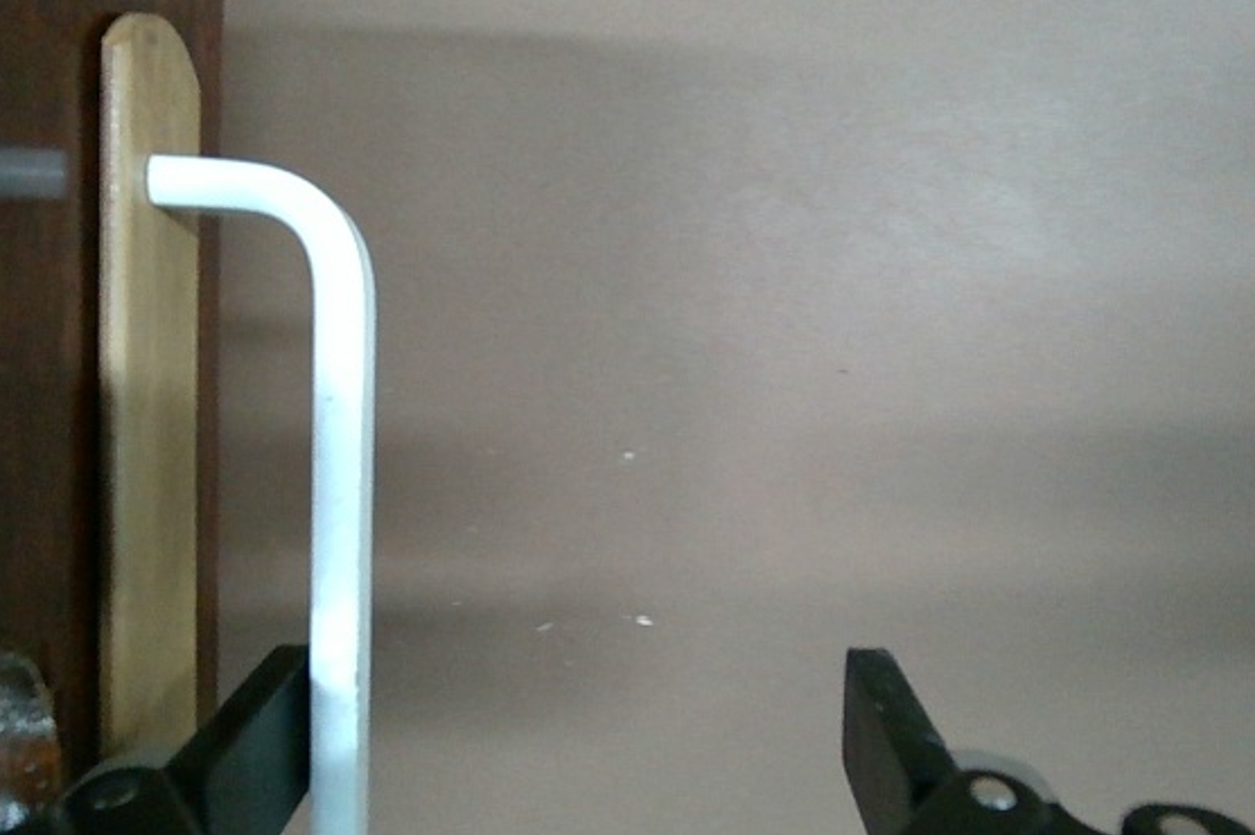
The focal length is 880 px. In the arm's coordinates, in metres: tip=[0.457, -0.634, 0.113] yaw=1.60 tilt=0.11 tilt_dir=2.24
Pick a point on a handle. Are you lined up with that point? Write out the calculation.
Handle: at (337, 506)
Where the gripper would land: (581, 562)
Error right in the image ~ -0.037 m
Error up in the image ~ 0.045 m
Image right, in the arm's axes = (cos(yaw), sin(yaw)) = (cos(1.60), sin(1.60)) = (-0.029, 1.000)
Image up, in the arm's axes = (-sin(yaw), cos(yaw)) = (-1.000, -0.029)
Move = error right * image right + error up * image up = -0.037 * (-0.029, 1.000) + 0.045 * (-1.000, -0.029) = (-0.044, -0.038) m
Target = tip + move = (0.457, -0.634) + (-0.044, -0.038) = (0.413, -0.672) m
Length of the move = sqrt((-0.044)**2 + (-0.038)**2) = 0.058 m
Lined up (within 0.02 m)? 0.058 >= 0.02, so no
